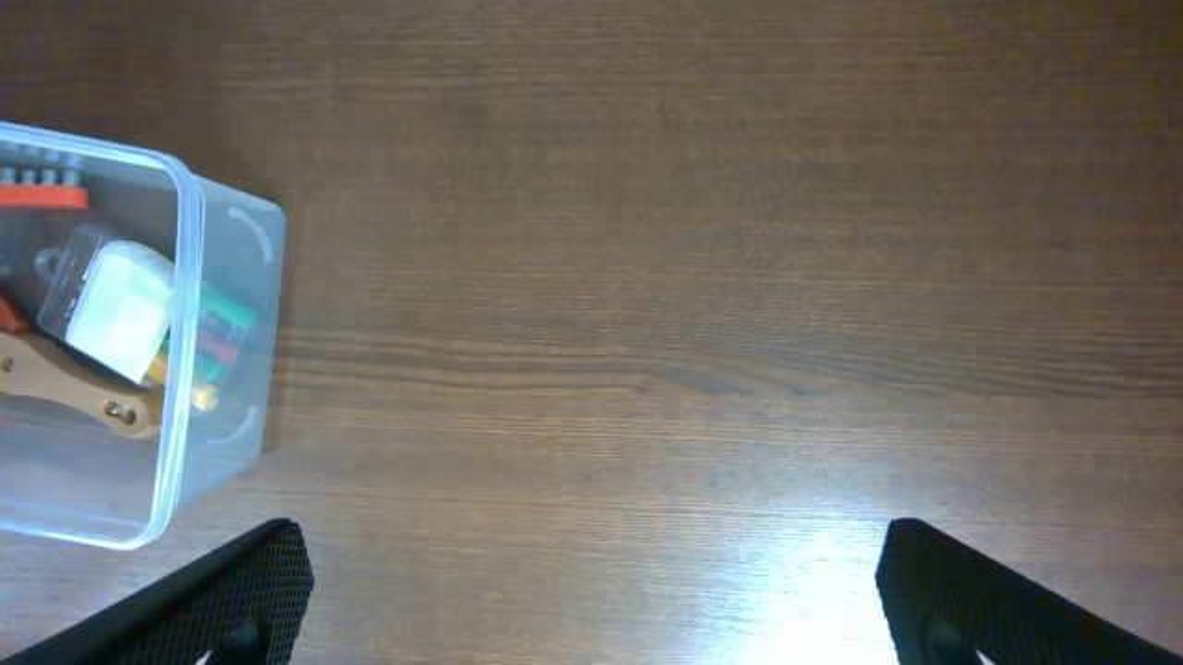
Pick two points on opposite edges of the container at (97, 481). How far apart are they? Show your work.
Real span ≈ 18.1 cm
Edge pixels: (142, 150), (142, 545)
Apparent span = 545 - 150 = 395 px
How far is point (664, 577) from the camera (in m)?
0.37
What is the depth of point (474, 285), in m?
0.36
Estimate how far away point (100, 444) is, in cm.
37.9
